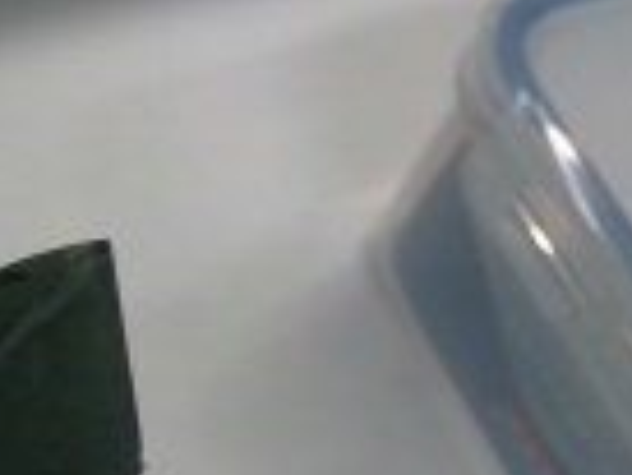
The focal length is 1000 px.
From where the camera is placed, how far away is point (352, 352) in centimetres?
19.3

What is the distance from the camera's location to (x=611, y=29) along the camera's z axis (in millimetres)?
159

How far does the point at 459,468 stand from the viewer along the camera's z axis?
187 millimetres

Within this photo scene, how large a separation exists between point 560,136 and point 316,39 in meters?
0.10

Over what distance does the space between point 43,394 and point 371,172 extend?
0.458ft

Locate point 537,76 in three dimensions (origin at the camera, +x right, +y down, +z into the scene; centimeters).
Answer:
(3.4, -2.4, 15.0)

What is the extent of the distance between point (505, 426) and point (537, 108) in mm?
72

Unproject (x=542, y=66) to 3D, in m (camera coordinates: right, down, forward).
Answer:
(0.035, -0.026, 0.152)

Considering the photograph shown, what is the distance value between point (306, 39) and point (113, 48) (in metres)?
0.04

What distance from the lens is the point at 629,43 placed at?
0.16 meters

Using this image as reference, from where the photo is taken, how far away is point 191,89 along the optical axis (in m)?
0.21

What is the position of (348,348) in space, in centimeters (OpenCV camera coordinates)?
(0.7, 2.2, 19.3)

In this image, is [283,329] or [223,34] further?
[223,34]

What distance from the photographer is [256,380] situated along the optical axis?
0.18 m

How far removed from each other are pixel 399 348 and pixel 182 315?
4.3 centimetres

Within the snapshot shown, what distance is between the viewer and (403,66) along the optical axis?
0.771ft

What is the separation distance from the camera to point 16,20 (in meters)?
0.21

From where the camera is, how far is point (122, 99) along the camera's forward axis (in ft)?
0.68

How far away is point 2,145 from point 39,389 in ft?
0.38
